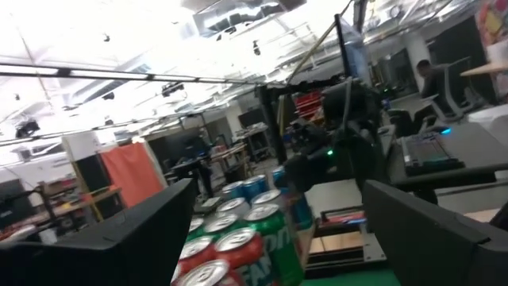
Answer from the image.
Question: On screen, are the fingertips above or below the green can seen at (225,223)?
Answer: above

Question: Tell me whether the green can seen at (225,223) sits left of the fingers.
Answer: yes

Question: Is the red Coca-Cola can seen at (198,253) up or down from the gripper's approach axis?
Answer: down

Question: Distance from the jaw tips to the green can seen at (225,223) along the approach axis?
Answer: 23.3 cm

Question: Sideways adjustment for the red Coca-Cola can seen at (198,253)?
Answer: left 8.3 cm

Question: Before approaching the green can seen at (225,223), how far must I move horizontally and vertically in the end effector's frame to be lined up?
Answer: left 5.9 cm, down 19.2 cm

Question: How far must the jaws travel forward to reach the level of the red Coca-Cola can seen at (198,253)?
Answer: 15.9 cm

